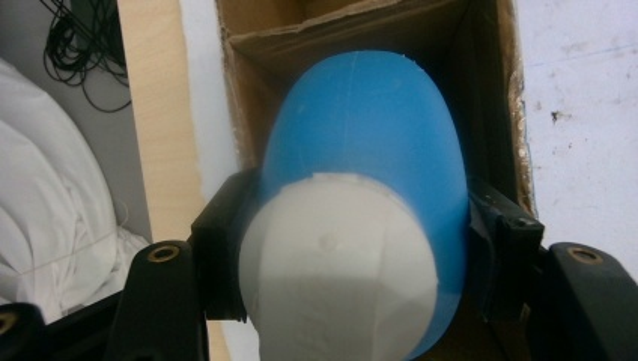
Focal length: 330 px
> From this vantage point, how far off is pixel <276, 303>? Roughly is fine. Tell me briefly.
Depth: 0.06 m.
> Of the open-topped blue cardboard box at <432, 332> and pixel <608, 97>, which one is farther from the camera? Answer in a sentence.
I can't see the open-topped blue cardboard box here.
